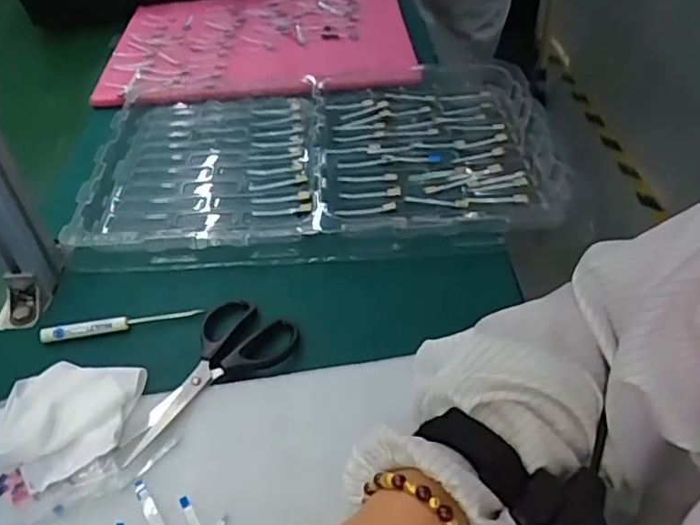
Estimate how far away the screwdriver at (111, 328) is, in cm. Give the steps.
Edge pixels: (39, 337), (204, 311)
Real size across the view ~ 13.7 cm
Size in the image = sqrt((204 - 39)**2 + (337 - 311)**2) = 167 px
Focal length ~ 620 px
Depth = focal length * real size / size in the image = 620 * 13.7 / 167 = 50.9 cm
